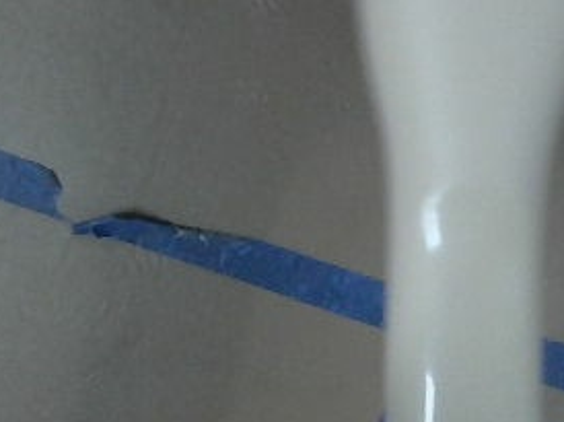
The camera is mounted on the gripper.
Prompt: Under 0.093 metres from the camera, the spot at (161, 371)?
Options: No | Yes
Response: No

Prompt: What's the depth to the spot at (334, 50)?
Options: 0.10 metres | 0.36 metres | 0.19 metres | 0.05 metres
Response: 0.19 metres

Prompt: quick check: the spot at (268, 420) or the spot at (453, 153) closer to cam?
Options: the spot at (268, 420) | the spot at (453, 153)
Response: the spot at (453, 153)

